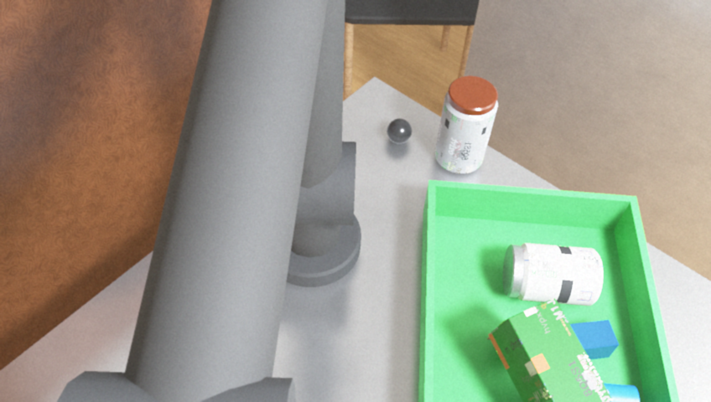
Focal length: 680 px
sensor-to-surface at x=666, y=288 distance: 98.1cm
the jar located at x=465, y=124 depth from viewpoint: 100.4cm
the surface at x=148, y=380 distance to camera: 36.4cm
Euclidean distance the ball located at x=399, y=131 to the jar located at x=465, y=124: 13.5cm
